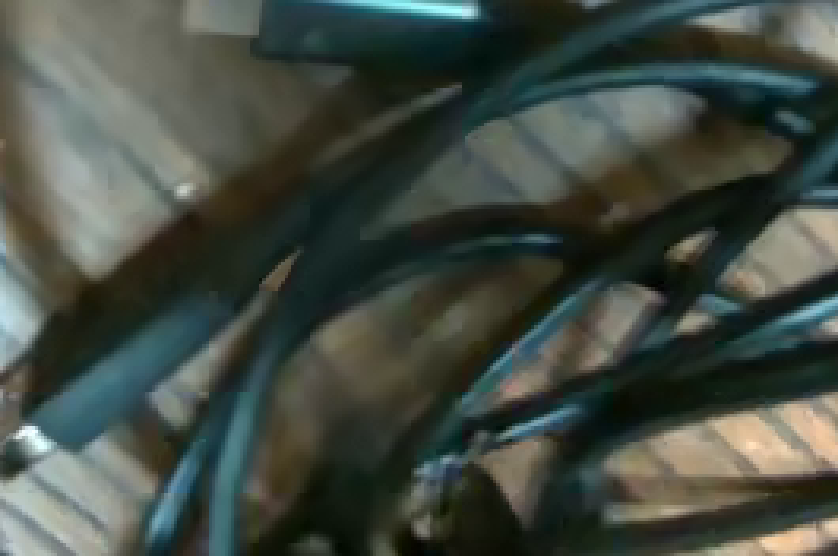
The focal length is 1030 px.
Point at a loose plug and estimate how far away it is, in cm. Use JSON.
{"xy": [346, 4], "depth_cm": 10.1}
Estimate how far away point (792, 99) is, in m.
0.117
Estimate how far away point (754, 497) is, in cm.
14.4
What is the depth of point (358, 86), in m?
0.112
